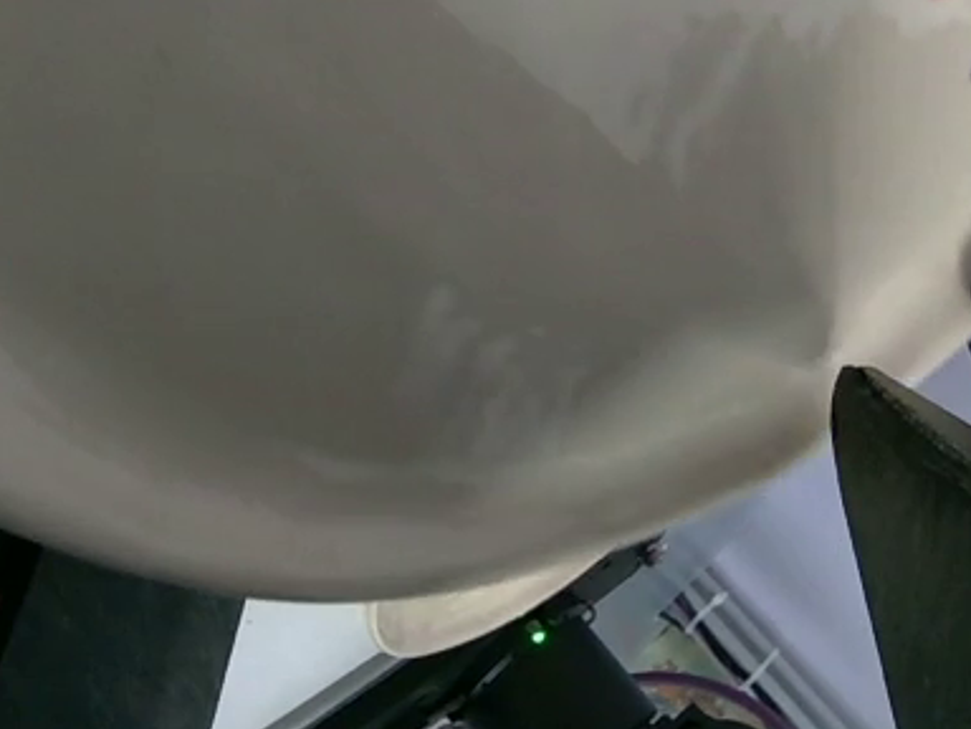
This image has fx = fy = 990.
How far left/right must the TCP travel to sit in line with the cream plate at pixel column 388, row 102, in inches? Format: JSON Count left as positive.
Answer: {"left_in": 0.5}
